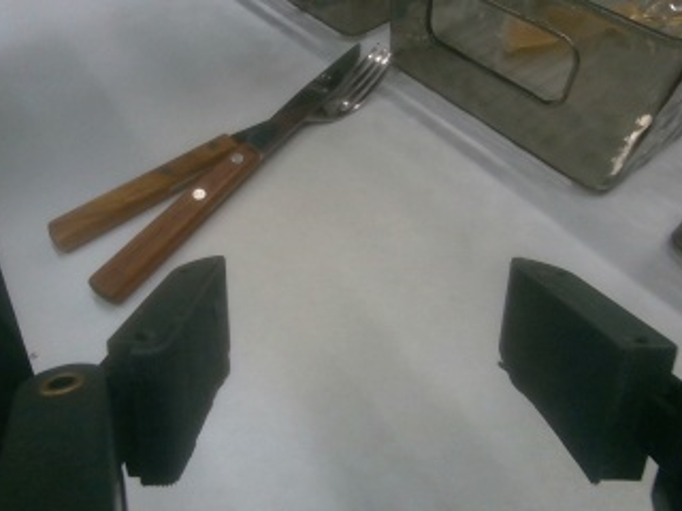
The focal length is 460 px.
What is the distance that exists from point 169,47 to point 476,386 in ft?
0.944

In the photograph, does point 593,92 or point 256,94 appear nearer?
point 593,92

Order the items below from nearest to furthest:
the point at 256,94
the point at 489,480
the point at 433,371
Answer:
the point at 489,480 → the point at 433,371 → the point at 256,94

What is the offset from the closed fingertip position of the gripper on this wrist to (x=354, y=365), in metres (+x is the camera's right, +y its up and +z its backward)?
(0.001, -0.035, -0.064)

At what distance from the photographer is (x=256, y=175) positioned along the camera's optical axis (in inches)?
9.32

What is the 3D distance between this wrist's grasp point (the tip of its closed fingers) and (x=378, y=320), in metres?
0.078

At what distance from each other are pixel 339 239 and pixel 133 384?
152 millimetres

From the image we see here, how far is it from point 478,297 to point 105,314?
6.15 inches

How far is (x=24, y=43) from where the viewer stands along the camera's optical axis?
321 mm

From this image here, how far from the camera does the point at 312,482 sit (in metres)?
0.154

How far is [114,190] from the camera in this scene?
219 millimetres

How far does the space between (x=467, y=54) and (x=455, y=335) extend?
0.465ft

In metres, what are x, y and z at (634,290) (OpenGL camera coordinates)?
(0.119, -0.014, -0.191)

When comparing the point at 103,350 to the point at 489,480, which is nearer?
the point at 489,480

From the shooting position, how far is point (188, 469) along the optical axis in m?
0.157

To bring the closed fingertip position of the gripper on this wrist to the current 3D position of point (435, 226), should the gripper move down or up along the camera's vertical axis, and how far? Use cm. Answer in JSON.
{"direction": "up", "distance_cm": 2.0}

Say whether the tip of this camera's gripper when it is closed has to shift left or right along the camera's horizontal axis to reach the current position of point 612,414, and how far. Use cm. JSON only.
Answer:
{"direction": "right", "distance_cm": 3.6}

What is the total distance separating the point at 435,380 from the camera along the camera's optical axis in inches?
6.79

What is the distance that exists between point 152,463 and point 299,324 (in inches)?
4.70

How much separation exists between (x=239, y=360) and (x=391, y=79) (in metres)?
0.190

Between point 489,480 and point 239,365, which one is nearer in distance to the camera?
point 489,480

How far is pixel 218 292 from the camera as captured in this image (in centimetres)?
9.3

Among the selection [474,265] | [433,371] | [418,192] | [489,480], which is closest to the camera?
[489,480]

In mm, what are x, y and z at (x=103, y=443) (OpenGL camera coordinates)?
(-28, -22, -53)

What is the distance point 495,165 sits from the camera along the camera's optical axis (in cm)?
23.4

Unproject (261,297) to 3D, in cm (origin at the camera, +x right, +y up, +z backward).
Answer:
(-3.4, -1.8, -19.5)

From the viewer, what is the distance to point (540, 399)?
8.7 cm
